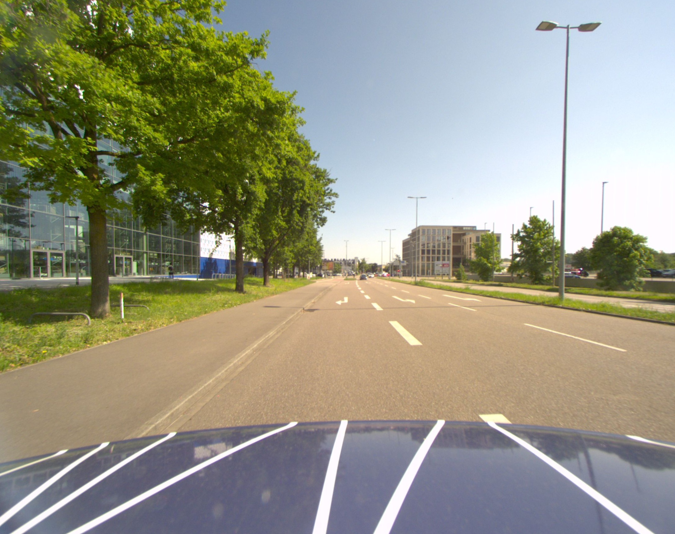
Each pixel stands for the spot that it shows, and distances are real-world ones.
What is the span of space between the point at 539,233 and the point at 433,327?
136ft

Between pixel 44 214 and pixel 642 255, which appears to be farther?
pixel 642 255

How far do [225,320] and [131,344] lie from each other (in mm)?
3415

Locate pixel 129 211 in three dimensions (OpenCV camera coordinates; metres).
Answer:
(-5.68, -1.50, 8.06)

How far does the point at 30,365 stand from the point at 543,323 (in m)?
12.0

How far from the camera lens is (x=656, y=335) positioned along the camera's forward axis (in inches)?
267

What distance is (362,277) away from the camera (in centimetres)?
7802

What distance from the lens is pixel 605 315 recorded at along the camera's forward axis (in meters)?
9.34

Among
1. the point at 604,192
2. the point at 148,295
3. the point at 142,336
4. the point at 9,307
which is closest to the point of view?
the point at 142,336

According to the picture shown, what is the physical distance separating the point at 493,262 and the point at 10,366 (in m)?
64.1

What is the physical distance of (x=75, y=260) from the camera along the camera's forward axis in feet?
57.5

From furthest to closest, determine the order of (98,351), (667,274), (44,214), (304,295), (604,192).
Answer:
(667,274), (604,192), (44,214), (304,295), (98,351)

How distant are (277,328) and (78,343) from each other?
4.41 m

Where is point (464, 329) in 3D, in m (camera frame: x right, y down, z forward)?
(3.70, 1.80, 8.11)

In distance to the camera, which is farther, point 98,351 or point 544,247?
point 544,247

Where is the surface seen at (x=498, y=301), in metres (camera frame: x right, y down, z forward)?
(8.74, 1.90, 15.22)

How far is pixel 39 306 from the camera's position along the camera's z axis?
1004 centimetres

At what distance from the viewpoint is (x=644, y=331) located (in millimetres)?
7325

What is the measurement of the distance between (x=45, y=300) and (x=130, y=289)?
447 centimetres

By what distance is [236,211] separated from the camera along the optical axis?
55.1ft

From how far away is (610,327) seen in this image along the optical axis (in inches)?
312

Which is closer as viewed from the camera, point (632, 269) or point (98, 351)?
point (98, 351)

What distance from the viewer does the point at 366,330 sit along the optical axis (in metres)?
8.45
